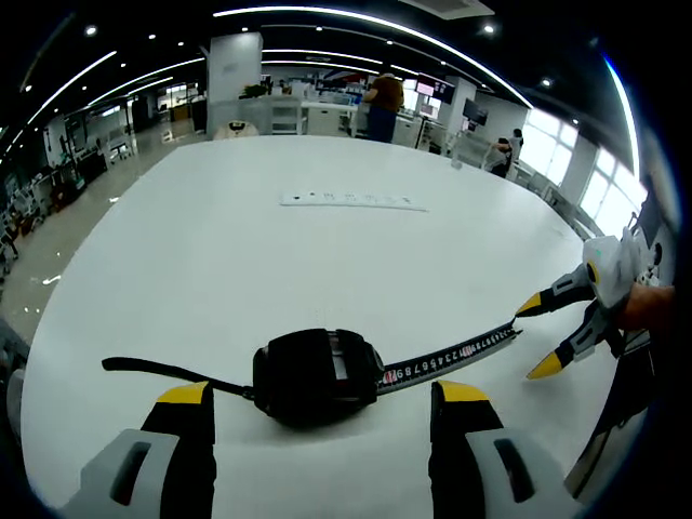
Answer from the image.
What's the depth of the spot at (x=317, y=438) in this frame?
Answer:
Approximately 5.9 in.
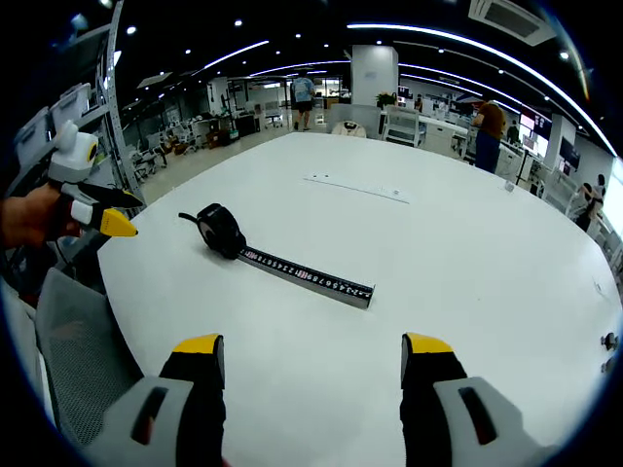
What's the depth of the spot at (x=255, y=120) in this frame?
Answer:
Approximately 177.2 in.
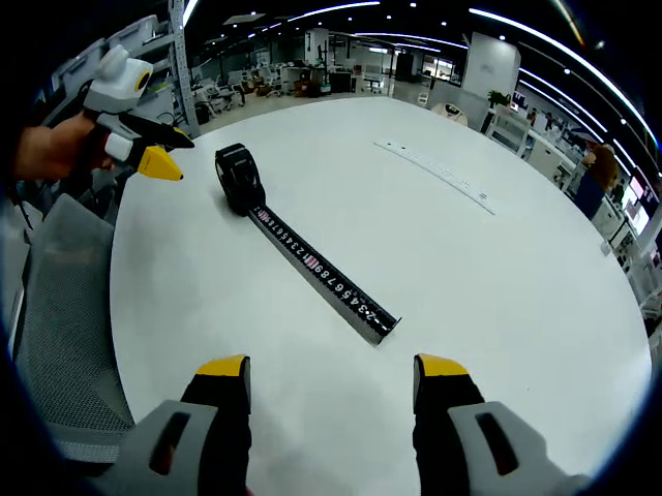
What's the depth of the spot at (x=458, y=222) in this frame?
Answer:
Approximately 11.3 in.
